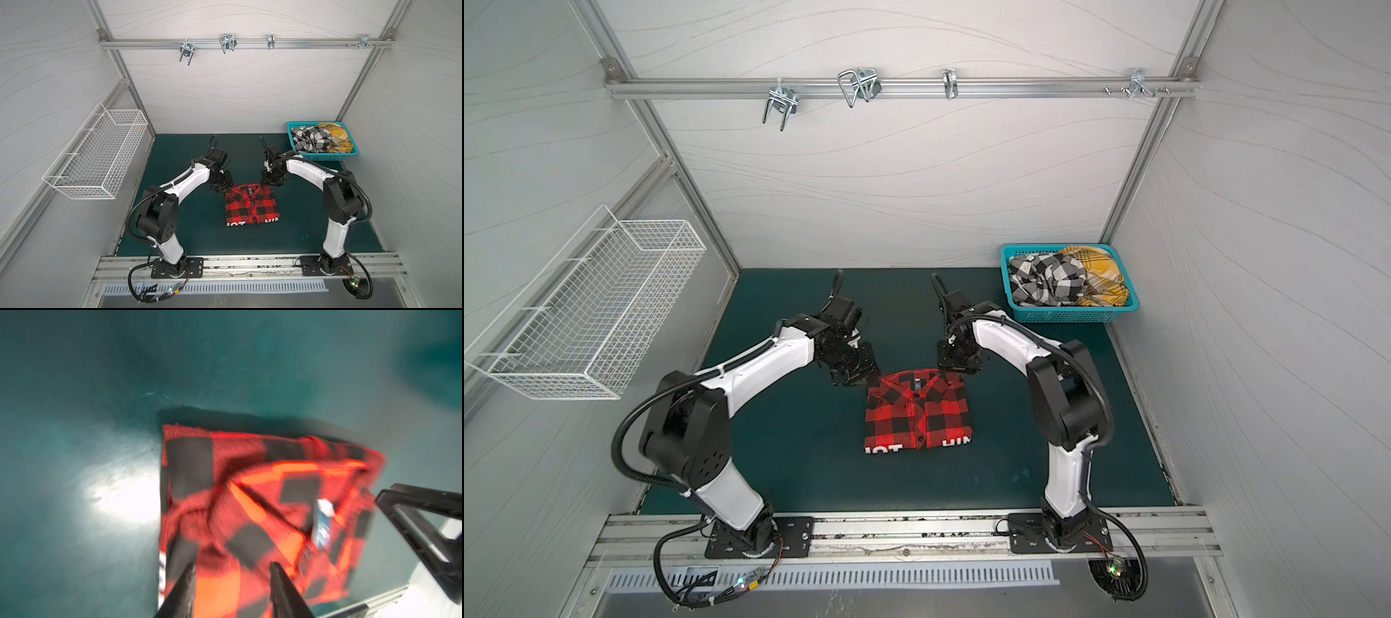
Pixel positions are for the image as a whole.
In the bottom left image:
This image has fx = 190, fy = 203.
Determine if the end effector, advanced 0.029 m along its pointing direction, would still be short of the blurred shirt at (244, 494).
Yes.
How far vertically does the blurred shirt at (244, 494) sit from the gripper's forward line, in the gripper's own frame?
Up: 0.007 m.
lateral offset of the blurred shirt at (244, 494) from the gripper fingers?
Right: 0.009 m.
